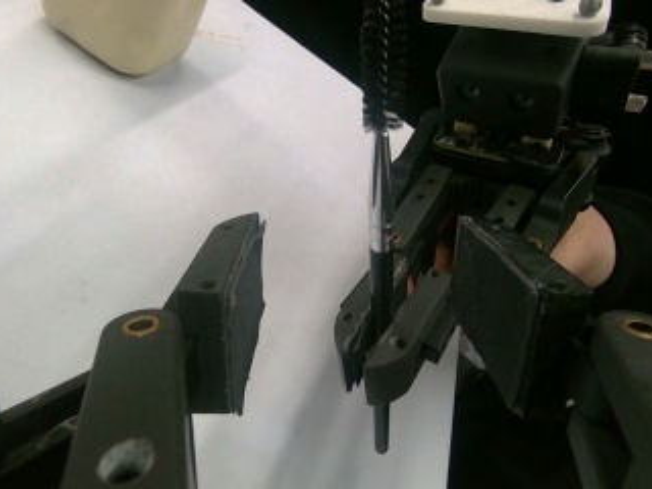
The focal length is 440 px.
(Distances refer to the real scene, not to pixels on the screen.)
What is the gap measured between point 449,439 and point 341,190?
0.19 metres

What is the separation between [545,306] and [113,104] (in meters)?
0.28

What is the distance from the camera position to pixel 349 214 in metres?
0.34

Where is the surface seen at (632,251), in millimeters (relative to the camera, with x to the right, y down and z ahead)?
(159, 4, 232)

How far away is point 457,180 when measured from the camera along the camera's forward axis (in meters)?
0.17

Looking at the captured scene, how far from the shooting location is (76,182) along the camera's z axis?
0.23 m

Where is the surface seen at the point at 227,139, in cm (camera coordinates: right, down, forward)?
(-7.1, -7.5, 31.4)

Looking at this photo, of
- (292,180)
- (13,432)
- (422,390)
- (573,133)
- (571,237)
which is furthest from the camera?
(292,180)

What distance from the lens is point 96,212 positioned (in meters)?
0.22

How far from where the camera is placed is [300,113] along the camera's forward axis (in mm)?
388

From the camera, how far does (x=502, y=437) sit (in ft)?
0.90

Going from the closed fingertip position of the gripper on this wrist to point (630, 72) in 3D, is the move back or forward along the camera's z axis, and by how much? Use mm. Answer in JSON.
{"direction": "forward", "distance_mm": 24}

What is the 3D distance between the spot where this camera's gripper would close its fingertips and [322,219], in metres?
0.21

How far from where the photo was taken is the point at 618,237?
0.739 feet

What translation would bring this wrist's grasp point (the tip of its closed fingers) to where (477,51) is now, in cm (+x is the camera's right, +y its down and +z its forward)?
(4.3, -6.6, 3.6)

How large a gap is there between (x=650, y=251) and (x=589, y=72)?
0.485 ft

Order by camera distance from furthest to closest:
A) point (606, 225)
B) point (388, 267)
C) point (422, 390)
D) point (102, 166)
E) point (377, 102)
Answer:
point (422, 390), point (102, 166), point (606, 225), point (388, 267), point (377, 102)

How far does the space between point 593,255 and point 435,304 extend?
0.381 feet

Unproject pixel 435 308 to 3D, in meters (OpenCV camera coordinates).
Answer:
(0.032, 0.019, 0.129)

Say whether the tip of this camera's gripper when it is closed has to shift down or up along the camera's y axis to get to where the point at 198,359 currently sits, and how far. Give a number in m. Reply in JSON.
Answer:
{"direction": "down", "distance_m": 0.018}

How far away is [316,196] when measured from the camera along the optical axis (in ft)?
1.08

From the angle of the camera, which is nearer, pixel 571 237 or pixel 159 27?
pixel 571 237

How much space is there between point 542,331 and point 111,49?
0.30m

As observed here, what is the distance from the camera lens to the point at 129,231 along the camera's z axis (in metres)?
0.23

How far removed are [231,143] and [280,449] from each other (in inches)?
8.10

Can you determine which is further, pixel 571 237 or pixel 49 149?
pixel 49 149

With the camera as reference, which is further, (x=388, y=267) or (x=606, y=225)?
(x=606, y=225)
